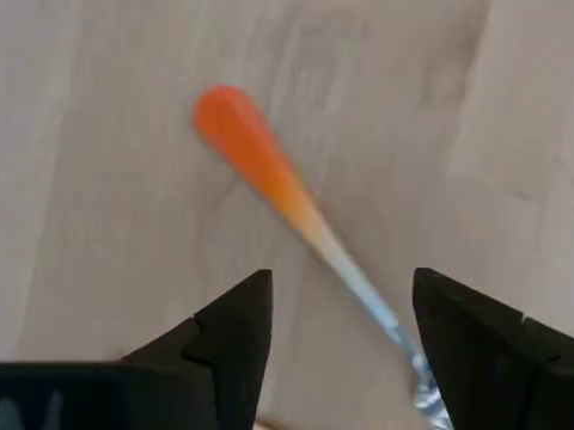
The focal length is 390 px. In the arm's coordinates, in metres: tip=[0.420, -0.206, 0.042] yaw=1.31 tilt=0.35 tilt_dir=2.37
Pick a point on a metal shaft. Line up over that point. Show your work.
Metal shaft: pixel (365, 303)
Where the gripper would land: (312, 259)
Gap right in the image ≈ 0.022 m
Gap up in the image ≈ -0.019 m
Image right, in the arm's axes = (cos(yaw), sin(yaw)) = (cos(1.31), sin(1.31)) = (0.258, 0.966)
Image up, in the arm's axes = (-sin(yaw), cos(yaw)) = (-0.966, 0.258)
Move = gap right × image right + gap up × image up = 0.022 × (0.258, 0.966) + (-0.019) × (-0.966, 0.258) = (0.024, 0.016) m
New position = tip + move = (0.420, -0.206) + (0.024, 0.016) = (0.444, -0.190) m
Distance to move = √(0.024² + 0.016²) = 0.029 m
Lined up already (within 0.02 m)? 0.029 ≥ 0.02, so no
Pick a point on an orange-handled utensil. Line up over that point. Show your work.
Orange-handled utensil: pixel (267, 161)
Where the gripper would land: (312, 259)
Gap right in the image ≈ -0.018 m
Gap up in the image ≈ 0.038 m
Image right, in the arm's axes = (cos(yaw), sin(yaw)) = (cos(1.31), sin(1.31)) = (0.258, 0.966)
Image up, in the arm's axes = (-sin(yaw), cos(yaw)) = (-0.966, 0.258)
Move = gap right × image right + gap up × image up = -0.018 × (0.258, 0.966) + 0.038 × (-0.966, 0.258) = (-0.041, -0.008) m
New position = tip + move = (0.420, -0.206) + (-0.041, -0.008) = (0.379, -0.214) m
Distance to move = √((-0.041)² + (-0.008)²) = 0.042 m
Lined up already (within 0.02 m)? 0.042 ≥ 0.02, so no
